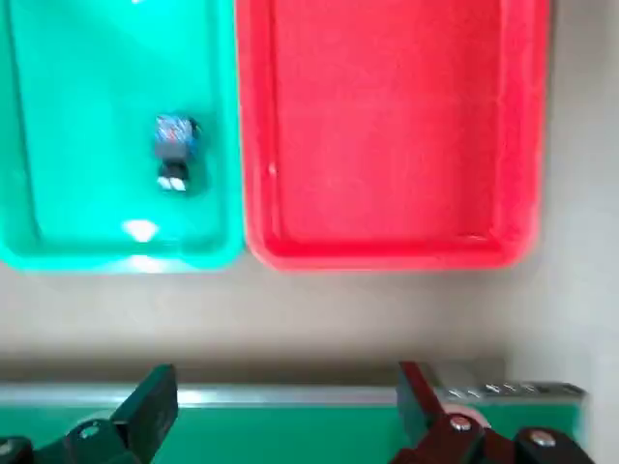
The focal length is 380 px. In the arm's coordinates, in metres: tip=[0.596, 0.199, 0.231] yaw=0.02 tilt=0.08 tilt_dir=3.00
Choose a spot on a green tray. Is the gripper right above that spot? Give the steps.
Green tray: pixel (97, 126)
Where the gripper would land: (319, 270)
Offset right in the image: about -0.226 m
Offset up in the image: about 0.143 m
Image right, in the arm's axes = (cos(yaw), sin(yaw)) = (cos(0.02), sin(0.02)) = (1.000, 0.020)
Image up, in the arm's axes = (-sin(yaw), cos(yaw)) = (-0.020, 1.000)
Move = offset right * image right + offset up * image up = -0.226 * (1.000, 0.020) + 0.143 * (-0.020, 1.000) = (-0.229, 0.138) m
Target = tip + move = (0.596, 0.199) + (-0.229, 0.138) = (0.367, 0.337) m
Distance to move = sqrt((-0.229)^2 + 0.138^2) = 0.267 m
Lined up (within 0.02 m)? 0.267 >= 0.02, so no
